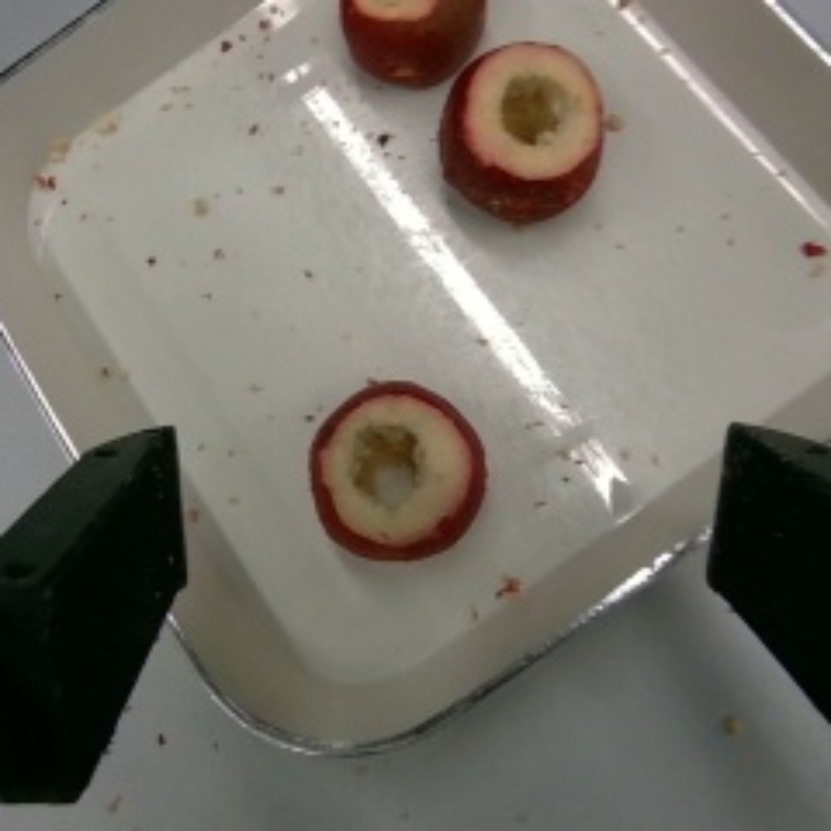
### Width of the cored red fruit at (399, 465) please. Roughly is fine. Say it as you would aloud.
twenty-nine millimetres

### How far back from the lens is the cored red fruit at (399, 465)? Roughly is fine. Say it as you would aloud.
one hundred twenty-eight millimetres

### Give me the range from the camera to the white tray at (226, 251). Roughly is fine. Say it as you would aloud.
one hundred fifty-six millimetres

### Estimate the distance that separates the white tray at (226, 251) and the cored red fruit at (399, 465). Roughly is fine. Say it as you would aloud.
sixty-two millimetres

